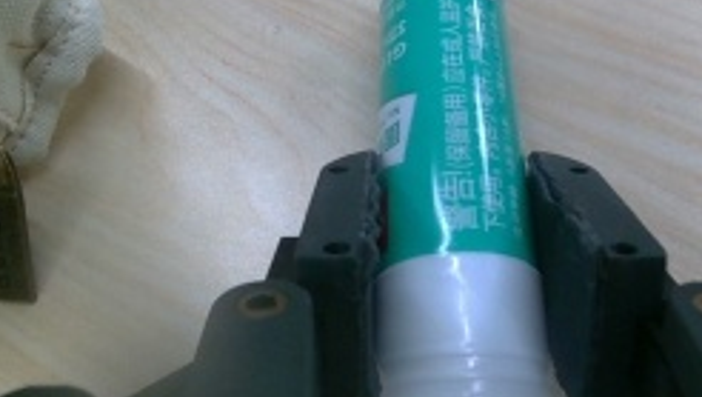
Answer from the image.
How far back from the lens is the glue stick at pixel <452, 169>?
88 millimeters
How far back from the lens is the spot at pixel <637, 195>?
117 millimeters
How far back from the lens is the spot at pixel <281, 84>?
135 millimeters
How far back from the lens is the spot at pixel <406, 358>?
81 millimeters
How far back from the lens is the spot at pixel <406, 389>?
80 millimeters
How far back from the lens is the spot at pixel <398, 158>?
93 millimeters
